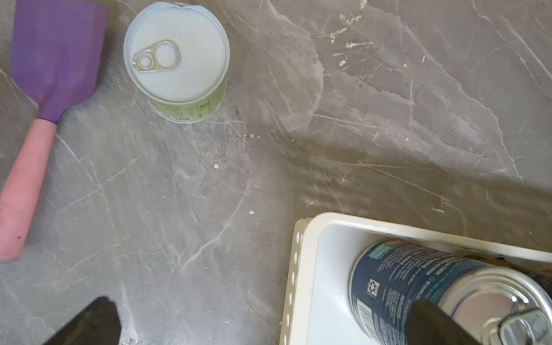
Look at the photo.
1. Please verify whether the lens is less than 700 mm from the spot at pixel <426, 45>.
Yes
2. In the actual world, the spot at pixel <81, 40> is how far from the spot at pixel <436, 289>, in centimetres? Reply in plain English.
The direct distance between the spot at pixel <81, 40> and the spot at pixel <436, 289> works out to 31.5 cm.
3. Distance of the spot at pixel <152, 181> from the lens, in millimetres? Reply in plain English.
In camera coordinates, the spot at pixel <152, 181> has a depth of 262 mm.
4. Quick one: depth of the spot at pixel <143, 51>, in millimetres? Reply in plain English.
From where the picture was taken, the spot at pixel <143, 51> is about 208 mm away.
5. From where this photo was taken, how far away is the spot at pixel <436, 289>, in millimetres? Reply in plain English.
The depth of the spot at pixel <436, 289> is 192 mm.
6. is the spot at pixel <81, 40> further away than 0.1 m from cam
Yes
